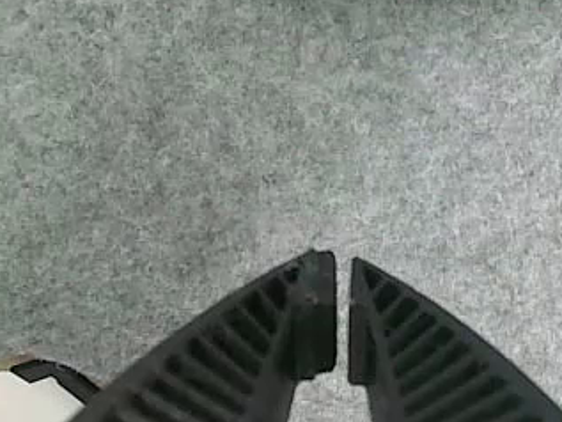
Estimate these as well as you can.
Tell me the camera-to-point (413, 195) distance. approximately 26.7cm
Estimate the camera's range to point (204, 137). approximately 25.3cm
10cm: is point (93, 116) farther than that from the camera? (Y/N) Y
